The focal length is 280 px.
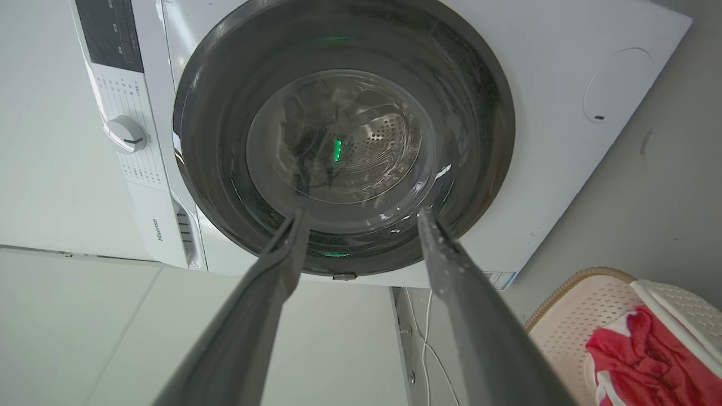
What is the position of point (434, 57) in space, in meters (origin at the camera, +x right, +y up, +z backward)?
(0.091, 0.170, -0.327)

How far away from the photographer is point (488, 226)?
1.836 ft

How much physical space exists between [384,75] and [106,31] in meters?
0.38

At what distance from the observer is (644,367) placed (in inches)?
14.18

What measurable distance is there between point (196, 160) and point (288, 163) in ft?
0.44

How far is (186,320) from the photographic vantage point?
4.004 ft

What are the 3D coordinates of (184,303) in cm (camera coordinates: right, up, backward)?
(-80.5, -48.3, -127.2)

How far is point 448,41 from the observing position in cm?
31.5

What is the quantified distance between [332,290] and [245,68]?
137.4 cm

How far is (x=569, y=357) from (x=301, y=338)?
1099 millimetres

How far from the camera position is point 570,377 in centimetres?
47.7

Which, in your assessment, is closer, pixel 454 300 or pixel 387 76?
pixel 454 300

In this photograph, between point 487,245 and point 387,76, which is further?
point 487,245

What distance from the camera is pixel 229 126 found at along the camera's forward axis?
1.219 ft

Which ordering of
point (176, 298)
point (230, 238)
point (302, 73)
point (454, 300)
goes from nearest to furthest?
1. point (454, 300)
2. point (302, 73)
3. point (230, 238)
4. point (176, 298)

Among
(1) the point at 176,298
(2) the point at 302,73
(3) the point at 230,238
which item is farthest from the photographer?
(1) the point at 176,298

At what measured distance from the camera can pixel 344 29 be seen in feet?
1.00

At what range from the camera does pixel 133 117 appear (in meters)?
0.41

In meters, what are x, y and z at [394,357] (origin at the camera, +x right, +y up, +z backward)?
(0.175, -0.752, -1.308)

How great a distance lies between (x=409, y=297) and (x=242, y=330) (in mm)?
1413

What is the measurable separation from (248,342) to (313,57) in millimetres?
332

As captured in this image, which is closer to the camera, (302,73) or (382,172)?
(302,73)

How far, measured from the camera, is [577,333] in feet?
1.49
